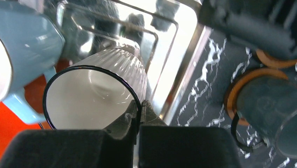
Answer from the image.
Q: From the viewpoint of this shot, is the ribbed cream-white cup at (x=105, y=84) under 35cm away?
A: yes
Q: From the viewpoint of this shot, is the surface at (x=90, y=18) under 50cm away?
A: yes
Q: From the viewpoint of this shot, is the surface at (x=130, y=7) under 8cm away?
A: no
Q: From the viewpoint of this shot, is the surface at (x=116, y=124) under 10cm away?
A: yes
Q: From the viewpoint of this shot, is the surface at (x=248, y=126) under 10cm away?
A: no
Q: From the viewpoint of this shot, is the surface at (x=249, y=112) under 10cm away?
A: no
Q: Camera distance of the surface at (x=196, y=43) in centimeters? Roughly is fine.
A: 22
